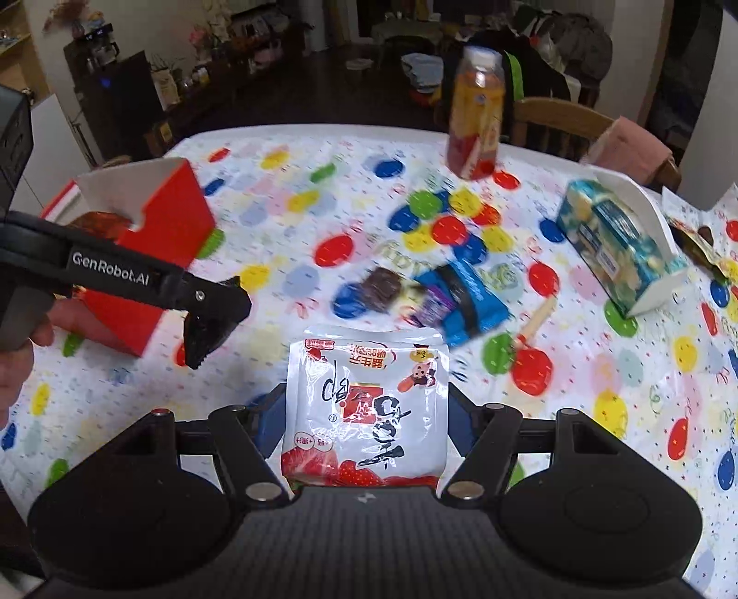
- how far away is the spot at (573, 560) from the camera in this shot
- 3.3 cm
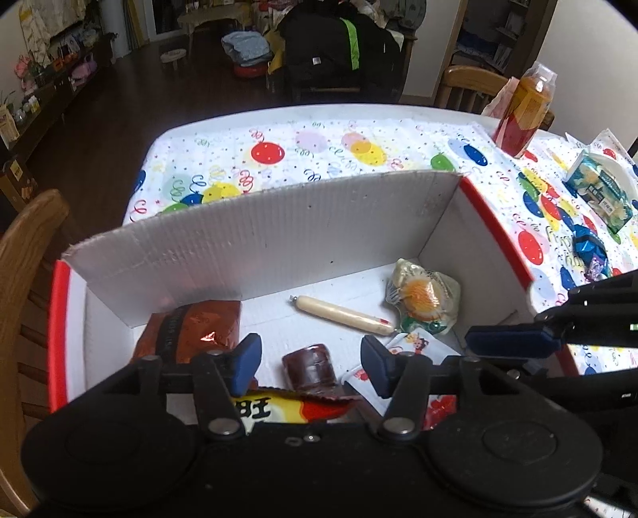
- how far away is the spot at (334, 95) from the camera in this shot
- 172.7 cm
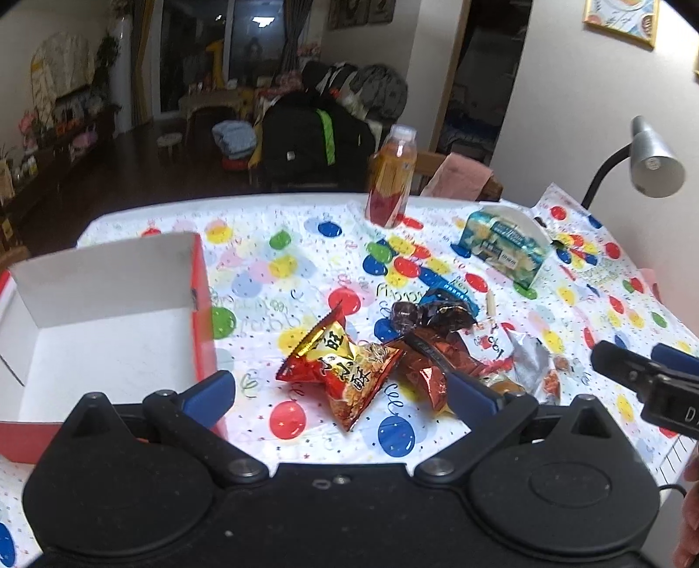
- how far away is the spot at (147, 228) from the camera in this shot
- 50.1 cm
